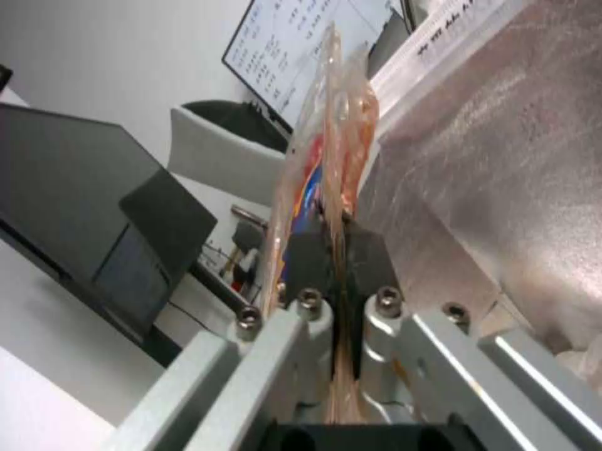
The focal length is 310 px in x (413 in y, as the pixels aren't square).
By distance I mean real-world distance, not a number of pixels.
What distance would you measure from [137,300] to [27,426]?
1.058 ft

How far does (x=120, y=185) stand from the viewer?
3.136 feet

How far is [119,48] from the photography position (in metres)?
2.495

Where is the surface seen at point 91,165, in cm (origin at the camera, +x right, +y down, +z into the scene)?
(-62.8, -13.7, 90.1)

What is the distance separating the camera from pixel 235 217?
2802 millimetres

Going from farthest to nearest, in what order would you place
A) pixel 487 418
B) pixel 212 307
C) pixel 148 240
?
pixel 212 307 → pixel 148 240 → pixel 487 418

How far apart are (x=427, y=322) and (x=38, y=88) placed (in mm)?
3381

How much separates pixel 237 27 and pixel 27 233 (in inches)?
86.09

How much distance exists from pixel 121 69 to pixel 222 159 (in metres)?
1.607

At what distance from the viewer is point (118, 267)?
666mm

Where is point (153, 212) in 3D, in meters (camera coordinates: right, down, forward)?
(-0.493, -0.036, 1.005)

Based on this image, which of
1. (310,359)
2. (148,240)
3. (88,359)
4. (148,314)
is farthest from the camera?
(148,240)

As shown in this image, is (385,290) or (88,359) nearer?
(385,290)

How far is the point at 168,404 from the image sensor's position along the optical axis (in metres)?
0.062

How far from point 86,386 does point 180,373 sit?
0.821 metres

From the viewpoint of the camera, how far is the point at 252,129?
1.638 meters

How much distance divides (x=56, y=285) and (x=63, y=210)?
0.258 metres

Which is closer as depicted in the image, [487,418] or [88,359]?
[487,418]

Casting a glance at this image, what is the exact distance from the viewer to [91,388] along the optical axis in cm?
70.1

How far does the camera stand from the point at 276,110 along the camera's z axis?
2541 millimetres

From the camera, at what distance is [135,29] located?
2.482m

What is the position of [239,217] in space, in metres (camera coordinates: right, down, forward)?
(-0.571, -0.059, 2.768)

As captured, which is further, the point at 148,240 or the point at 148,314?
the point at 148,240
